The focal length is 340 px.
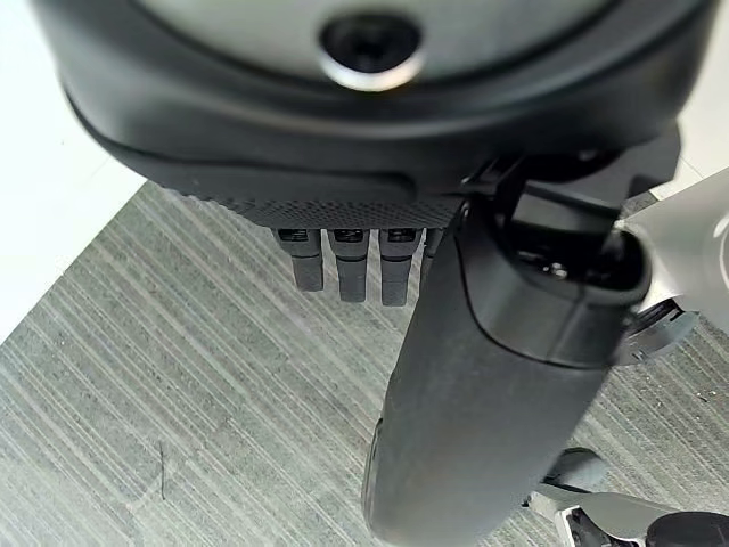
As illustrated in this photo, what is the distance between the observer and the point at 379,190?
7.0 centimetres

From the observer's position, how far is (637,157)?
0.06 metres

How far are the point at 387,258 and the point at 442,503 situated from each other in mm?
89

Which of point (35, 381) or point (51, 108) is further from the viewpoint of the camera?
point (35, 381)

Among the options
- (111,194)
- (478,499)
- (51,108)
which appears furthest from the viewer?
(111,194)

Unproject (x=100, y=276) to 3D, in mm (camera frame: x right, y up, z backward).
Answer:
(-457, 17, -563)

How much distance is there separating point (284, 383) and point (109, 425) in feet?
0.94

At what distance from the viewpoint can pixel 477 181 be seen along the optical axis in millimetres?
66

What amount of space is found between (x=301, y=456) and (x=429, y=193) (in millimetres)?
574

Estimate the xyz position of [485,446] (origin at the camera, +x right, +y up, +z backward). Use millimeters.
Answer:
(23, -36, -79)

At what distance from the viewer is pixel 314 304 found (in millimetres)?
560

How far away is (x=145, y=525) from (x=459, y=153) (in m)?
0.74

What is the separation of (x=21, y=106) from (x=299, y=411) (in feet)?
1.74

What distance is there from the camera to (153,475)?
1.796 feet

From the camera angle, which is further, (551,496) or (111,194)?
(111,194)

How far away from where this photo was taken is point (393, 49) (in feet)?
0.17

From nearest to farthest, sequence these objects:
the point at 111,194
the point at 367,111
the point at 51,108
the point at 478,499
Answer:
the point at 367,111, the point at 478,499, the point at 51,108, the point at 111,194

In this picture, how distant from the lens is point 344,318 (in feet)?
1.83

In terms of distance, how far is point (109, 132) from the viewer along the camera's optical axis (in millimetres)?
63

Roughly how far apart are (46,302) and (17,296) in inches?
1.41

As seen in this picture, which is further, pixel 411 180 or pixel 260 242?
pixel 260 242

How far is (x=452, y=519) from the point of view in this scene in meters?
0.09

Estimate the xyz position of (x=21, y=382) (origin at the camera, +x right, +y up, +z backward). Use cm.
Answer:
(-58.5, -15.4, -55.3)
